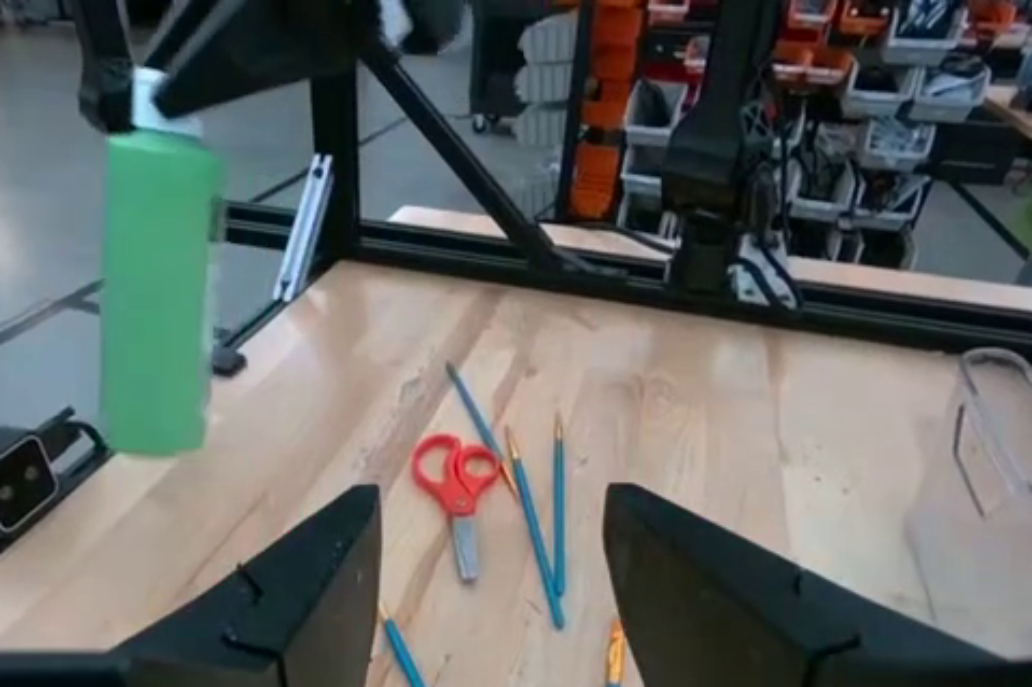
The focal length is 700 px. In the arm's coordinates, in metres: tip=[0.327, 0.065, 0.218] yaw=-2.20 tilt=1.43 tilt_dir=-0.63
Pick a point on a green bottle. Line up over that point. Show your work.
Green bottle: at (164, 184)
Spot straight below the gripper: below the image
Offset right in the image ≈ -0.111 m
Offset up in the image ≈ 0.188 m
Image right, in the arm's axes = (cos(yaw), sin(yaw)) = (cos(-2.20), sin(-2.20)) = (-0.589, -0.808)
Image up, in the arm's axes = (-sin(yaw), cos(yaw)) = (0.808, -0.589)
Move = offset right × image right + offset up × image up = -0.111 × (-0.589, -0.808) + 0.188 × (0.808, -0.589) = (0.217, -0.021) m
Goal = tip + move = (0.327, 0.065) + (0.217, -0.021) = (0.544, 0.044) m
Distance to move = √(0.217² + (-0.021)²) = 0.218 m
Lined up to begin with (within 0.02 m)? 0.218 ≥ 0.02, so no
